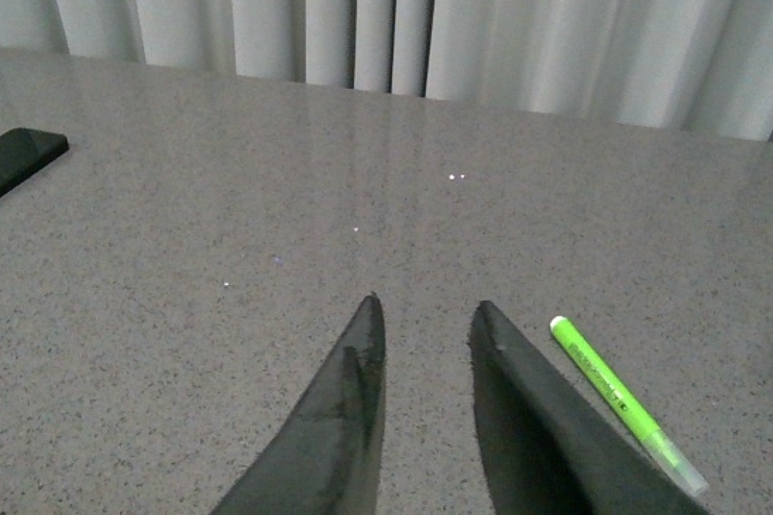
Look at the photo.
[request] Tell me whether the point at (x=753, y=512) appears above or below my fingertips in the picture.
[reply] Below.
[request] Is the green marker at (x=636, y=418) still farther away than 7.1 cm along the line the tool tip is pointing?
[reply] Yes.
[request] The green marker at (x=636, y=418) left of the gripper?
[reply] No.
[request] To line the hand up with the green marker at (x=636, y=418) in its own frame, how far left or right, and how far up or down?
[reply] 14.9 cm to the right, 21.7 cm down.
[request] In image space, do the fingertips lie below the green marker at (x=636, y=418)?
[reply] No.
